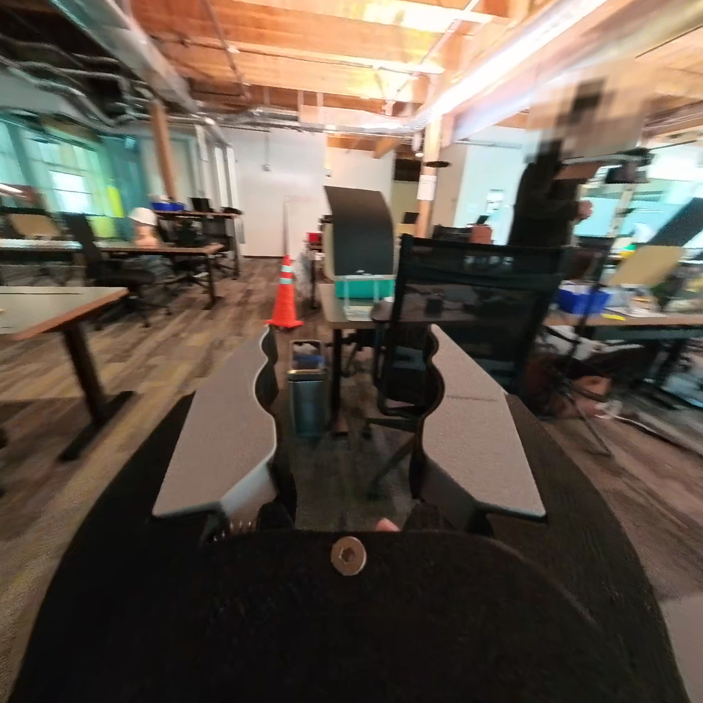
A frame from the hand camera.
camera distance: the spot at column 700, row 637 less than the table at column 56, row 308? Yes
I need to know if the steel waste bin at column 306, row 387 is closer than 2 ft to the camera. No
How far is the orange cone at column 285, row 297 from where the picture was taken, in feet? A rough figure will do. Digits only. 10
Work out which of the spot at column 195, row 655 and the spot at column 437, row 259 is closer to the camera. spot at column 195, row 655
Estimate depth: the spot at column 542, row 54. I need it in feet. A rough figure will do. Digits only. 11
